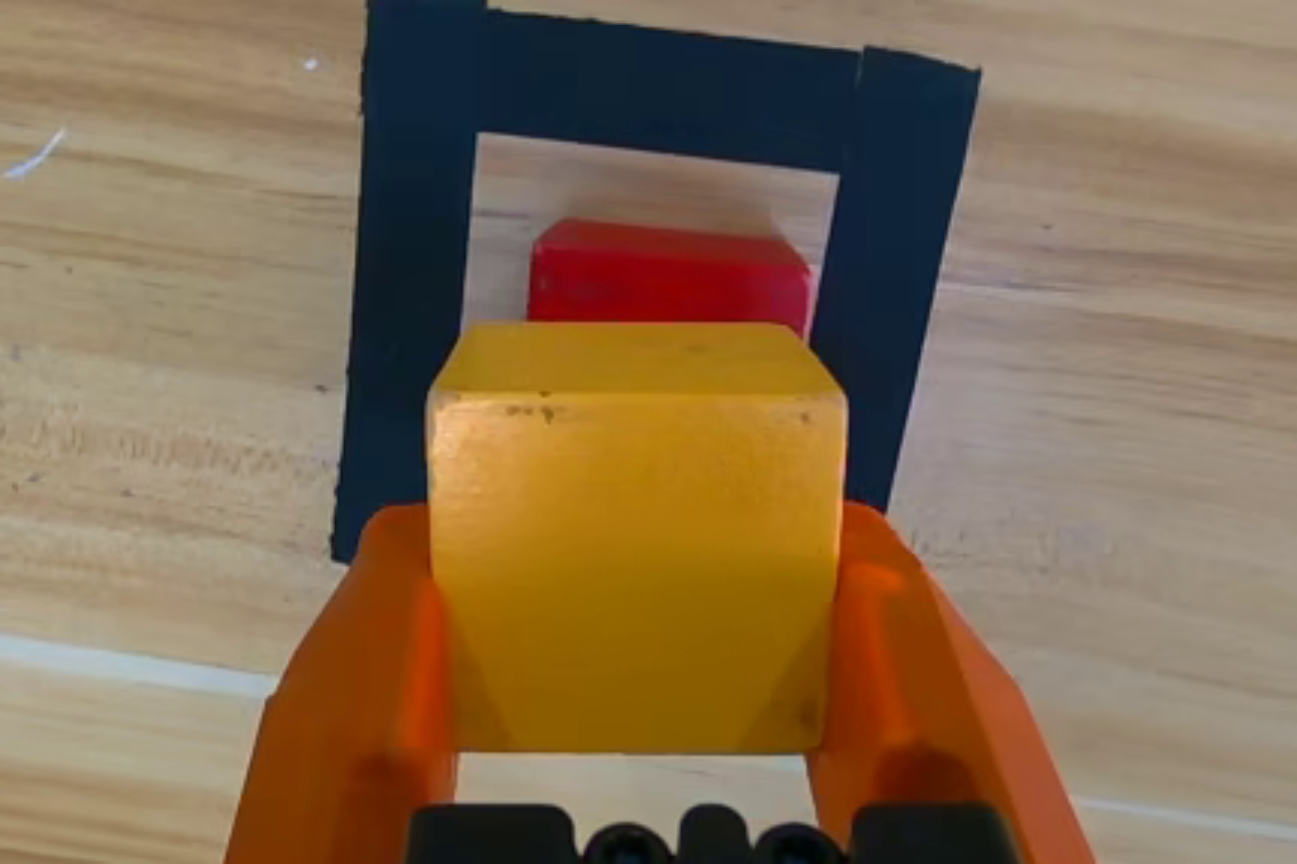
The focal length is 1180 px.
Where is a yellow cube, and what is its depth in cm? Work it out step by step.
Position in the image: (633, 474)
Opposite edges: (431, 537), (838, 537)
Size in pixels = 838 − 431 = 407 px
Real size ≈ 4.2 cm
Distance = focal length × real size ÷ size in pixels = 1180 × 4.2 ÷ 407 = 12.2 cm
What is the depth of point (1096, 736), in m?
0.23
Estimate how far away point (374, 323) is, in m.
0.21
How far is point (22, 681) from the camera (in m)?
0.24
